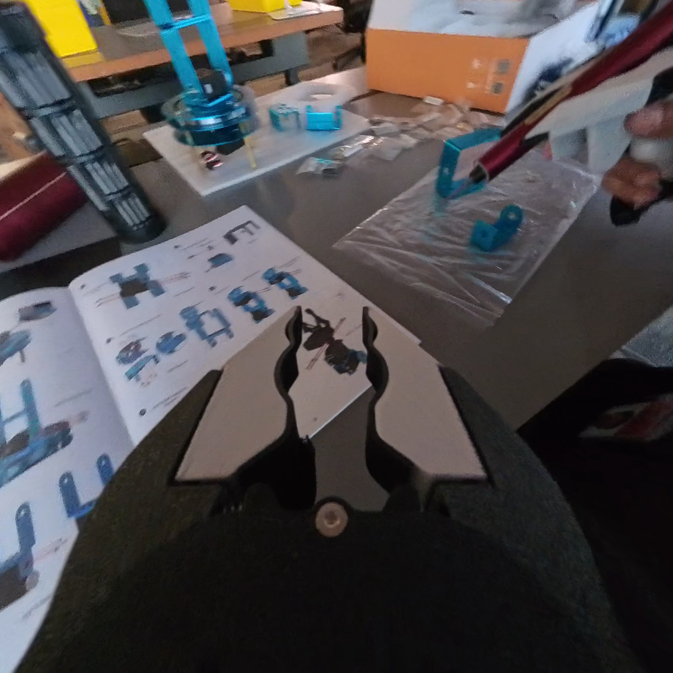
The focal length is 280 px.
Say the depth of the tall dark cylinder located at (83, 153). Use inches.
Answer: 10 inches.
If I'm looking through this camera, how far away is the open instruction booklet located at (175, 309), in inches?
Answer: 10 inches.
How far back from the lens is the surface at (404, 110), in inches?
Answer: 20 inches.
